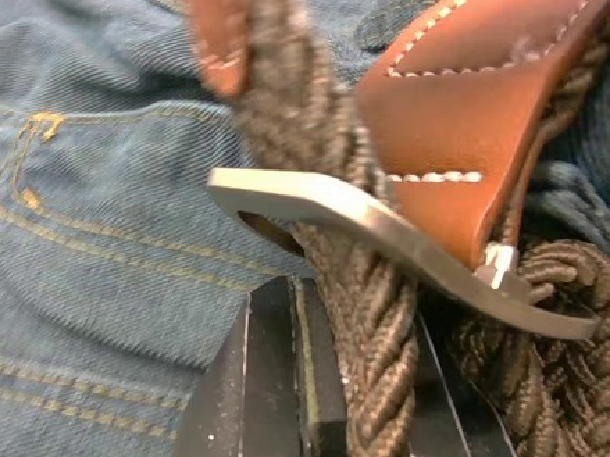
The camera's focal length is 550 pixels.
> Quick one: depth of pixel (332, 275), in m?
0.067 meters
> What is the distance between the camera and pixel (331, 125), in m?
0.064 meters
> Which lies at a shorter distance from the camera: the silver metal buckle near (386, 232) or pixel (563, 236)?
The silver metal buckle near (386, 232)
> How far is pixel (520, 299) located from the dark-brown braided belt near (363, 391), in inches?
0.9 inches
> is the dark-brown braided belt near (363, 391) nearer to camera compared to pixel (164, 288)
Yep
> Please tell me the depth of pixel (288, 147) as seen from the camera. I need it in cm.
6.5 centimeters
